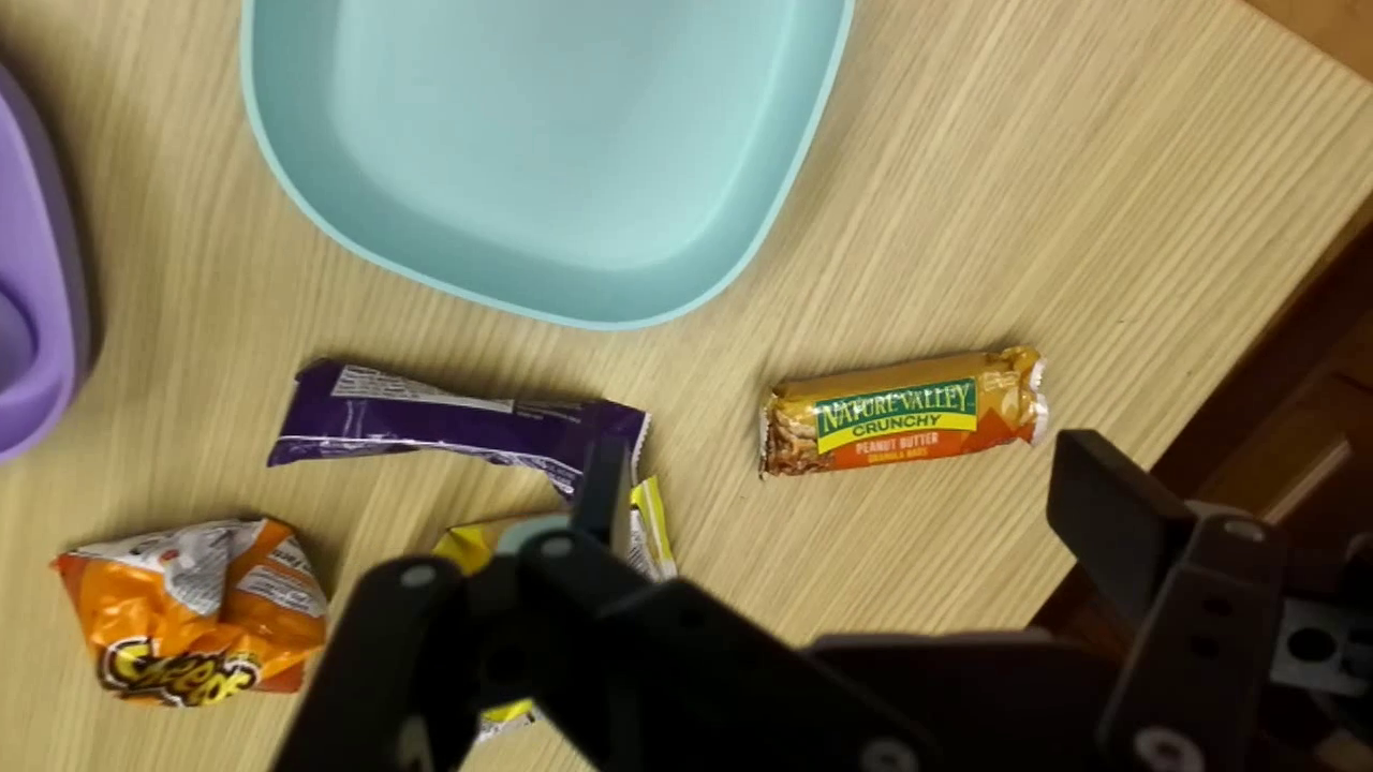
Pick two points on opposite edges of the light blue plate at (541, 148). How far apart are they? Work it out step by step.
Real span ≈ 18.0 cm
Edges: (270, 164), (799, 164)
Span in pixels = 799 − 270 = 529 px
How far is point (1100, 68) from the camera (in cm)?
29.5
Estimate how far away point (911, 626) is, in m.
0.401
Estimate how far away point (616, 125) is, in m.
0.293
